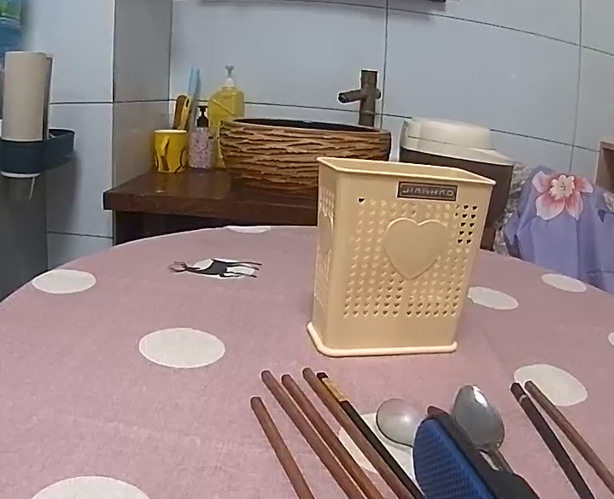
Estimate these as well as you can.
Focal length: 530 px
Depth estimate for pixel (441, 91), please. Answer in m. 1.40 meters, roughly.
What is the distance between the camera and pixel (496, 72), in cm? Roughly 137 centimeters from the viewpoint.
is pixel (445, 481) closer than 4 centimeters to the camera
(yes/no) No
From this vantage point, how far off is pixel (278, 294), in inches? Roughly 22 inches from the viewpoint.
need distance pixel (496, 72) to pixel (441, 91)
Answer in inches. About 7 inches apart.
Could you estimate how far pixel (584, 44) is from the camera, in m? Somewhere near 1.33 meters.
